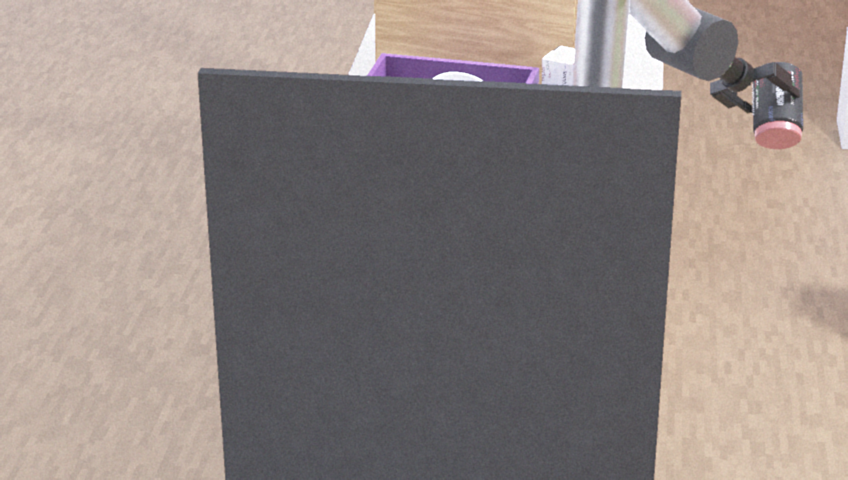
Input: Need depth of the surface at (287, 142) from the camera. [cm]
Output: 251 cm.
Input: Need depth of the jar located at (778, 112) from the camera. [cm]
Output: 308 cm.
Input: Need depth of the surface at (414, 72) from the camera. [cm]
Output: 335 cm.
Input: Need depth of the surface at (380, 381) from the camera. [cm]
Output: 268 cm.
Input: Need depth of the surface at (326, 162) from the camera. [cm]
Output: 252 cm.
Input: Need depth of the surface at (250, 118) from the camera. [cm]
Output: 250 cm.
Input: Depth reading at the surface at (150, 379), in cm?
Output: 425 cm.
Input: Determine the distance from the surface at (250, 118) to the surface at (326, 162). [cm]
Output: 12 cm.
